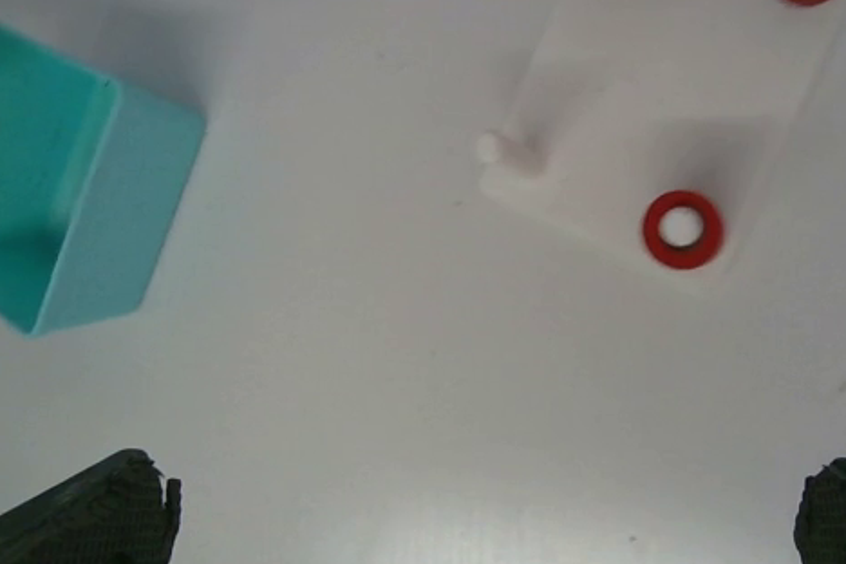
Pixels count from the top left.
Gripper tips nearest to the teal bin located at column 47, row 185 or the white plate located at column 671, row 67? The white plate — that one's closer.
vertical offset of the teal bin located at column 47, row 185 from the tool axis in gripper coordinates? Shift 3.4 inches down.
